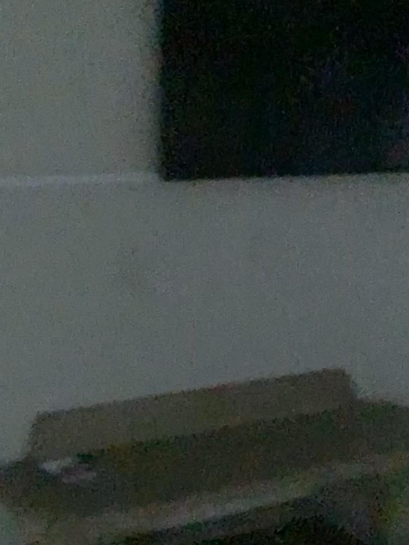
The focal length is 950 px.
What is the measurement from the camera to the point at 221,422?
11.5ft

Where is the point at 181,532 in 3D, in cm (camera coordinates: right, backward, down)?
(-7, -300, 83)

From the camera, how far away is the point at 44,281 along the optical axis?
3.16m

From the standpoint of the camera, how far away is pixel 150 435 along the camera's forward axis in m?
3.37

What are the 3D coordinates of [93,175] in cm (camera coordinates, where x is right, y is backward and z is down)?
(-37, -318, -33)

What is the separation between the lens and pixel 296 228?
3615mm

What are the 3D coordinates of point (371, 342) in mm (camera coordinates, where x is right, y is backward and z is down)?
(679, -3885, 287)

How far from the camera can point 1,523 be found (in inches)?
126

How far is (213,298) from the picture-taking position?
11.5 feet

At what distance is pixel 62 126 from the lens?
3.10 metres

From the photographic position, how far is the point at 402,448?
3.43 metres

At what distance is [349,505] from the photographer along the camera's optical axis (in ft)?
11.9
